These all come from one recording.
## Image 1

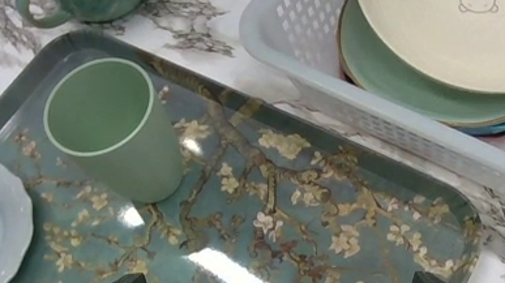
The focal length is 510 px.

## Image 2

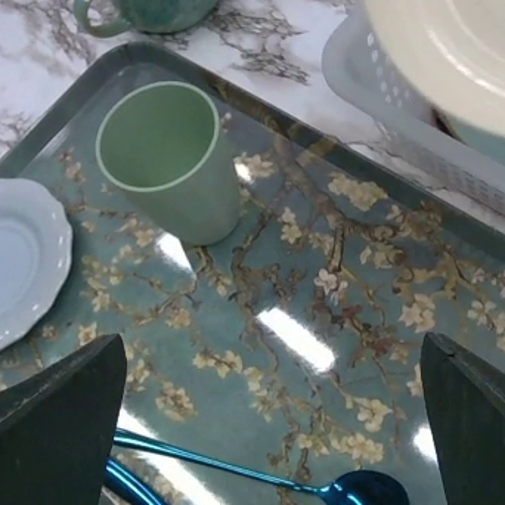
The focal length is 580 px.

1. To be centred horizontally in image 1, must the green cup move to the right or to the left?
Right.
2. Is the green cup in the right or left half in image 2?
Left.
